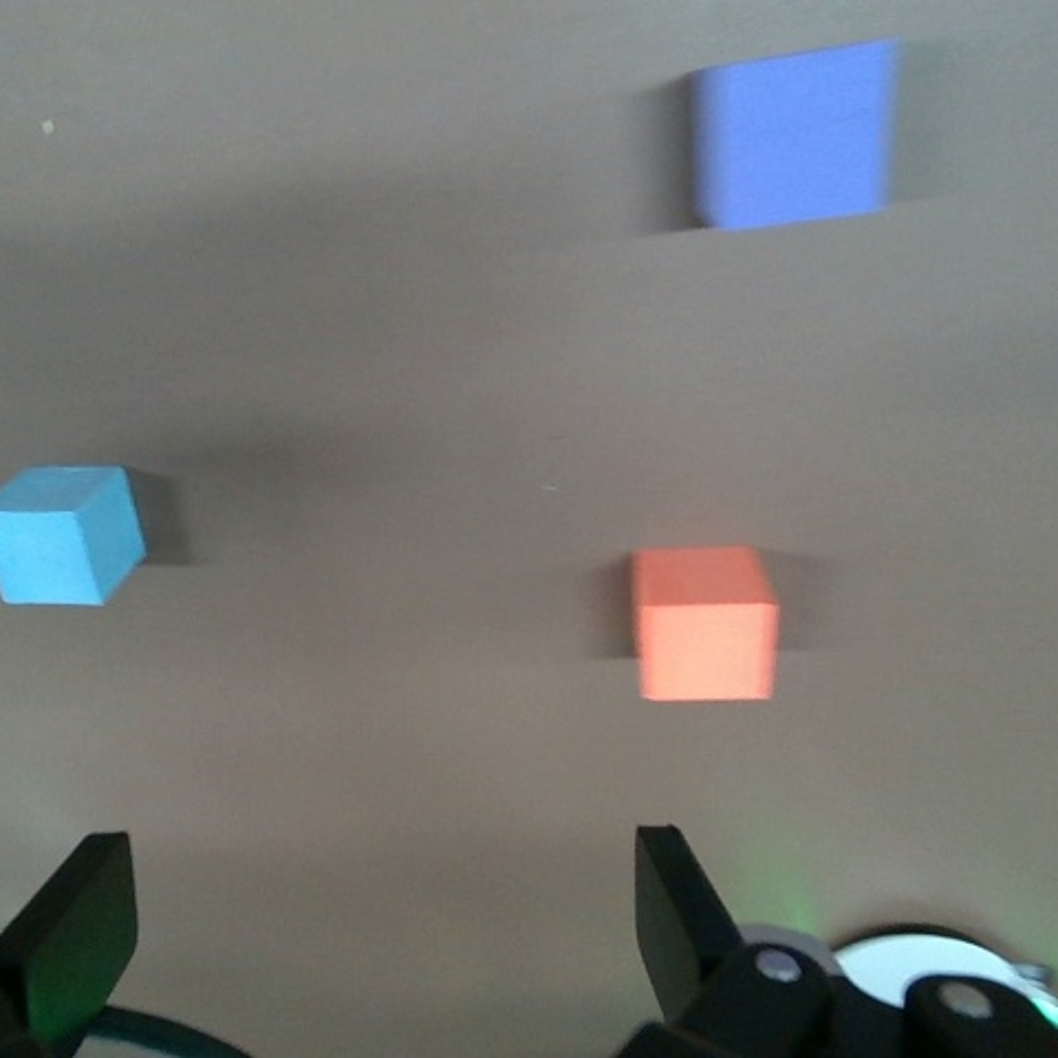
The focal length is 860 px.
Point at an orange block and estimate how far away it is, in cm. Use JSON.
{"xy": [702, 624], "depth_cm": 43.7}
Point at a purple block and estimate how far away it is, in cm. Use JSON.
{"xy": [794, 137], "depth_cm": 32.4}
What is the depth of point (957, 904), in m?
0.580
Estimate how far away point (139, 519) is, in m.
0.521
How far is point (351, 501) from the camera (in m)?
0.495
